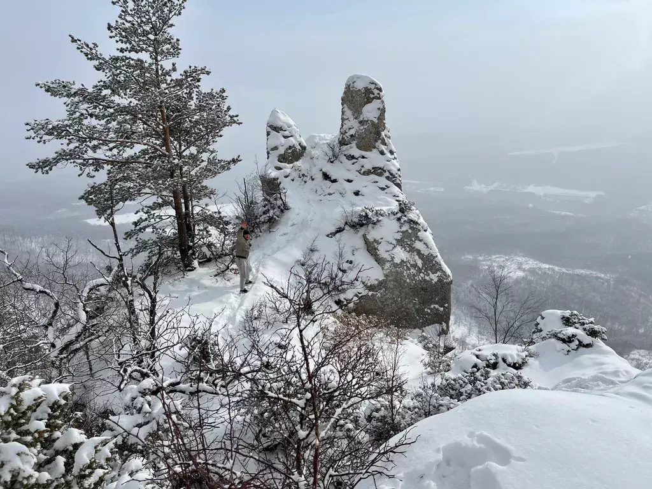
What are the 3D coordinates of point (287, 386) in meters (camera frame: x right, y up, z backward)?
(-0.64, -2.37, -5.46)

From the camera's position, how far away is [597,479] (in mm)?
3703

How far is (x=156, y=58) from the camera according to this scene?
11.2 m

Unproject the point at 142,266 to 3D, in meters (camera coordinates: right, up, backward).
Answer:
(-7.48, -0.89, -13.34)

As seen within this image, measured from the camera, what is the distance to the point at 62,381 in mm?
8992

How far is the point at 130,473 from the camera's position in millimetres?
4305

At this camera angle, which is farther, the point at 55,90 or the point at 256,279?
the point at 256,279

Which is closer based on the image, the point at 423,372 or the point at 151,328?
the point at 151,328

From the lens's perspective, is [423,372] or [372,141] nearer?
[423,372]

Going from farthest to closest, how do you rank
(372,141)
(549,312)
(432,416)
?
(372,141)
(549,312)
(432,416)

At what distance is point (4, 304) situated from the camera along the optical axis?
1124cm

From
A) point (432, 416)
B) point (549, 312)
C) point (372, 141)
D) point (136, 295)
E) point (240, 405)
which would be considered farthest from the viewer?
point (372, 141)

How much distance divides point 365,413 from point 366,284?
342 inches

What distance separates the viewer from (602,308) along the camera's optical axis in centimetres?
7969

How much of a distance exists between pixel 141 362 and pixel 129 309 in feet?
4.39

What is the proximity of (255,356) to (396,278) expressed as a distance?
10.1 m

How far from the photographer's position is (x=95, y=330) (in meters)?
9.02

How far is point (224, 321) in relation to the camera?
1118 cm

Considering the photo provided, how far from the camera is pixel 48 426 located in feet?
12.8

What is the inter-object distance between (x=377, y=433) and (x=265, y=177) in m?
16.7

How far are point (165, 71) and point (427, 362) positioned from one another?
48.6 ft

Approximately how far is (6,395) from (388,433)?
751 cm

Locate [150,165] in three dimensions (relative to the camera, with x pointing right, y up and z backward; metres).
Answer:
(-6.54, 2.93, -12.21)
